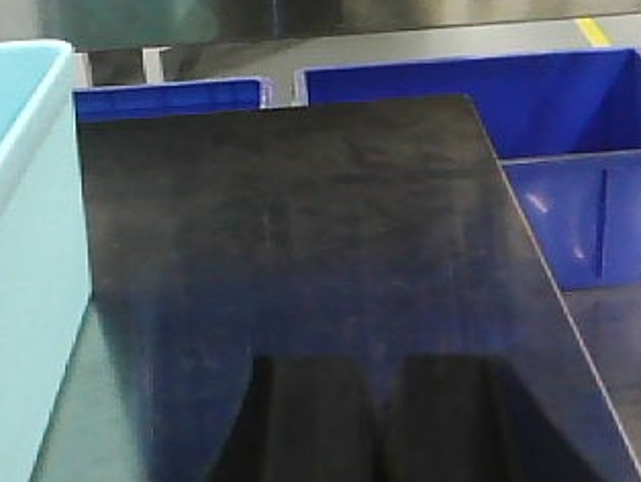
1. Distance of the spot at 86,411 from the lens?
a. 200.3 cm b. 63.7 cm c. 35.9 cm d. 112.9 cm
c
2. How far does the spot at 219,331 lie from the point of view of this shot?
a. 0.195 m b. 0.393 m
b
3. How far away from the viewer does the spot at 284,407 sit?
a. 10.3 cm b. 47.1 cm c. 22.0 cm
a
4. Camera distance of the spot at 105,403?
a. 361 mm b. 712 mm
a
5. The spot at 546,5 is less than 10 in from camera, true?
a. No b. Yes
a
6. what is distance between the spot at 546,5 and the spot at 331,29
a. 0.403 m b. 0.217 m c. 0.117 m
c
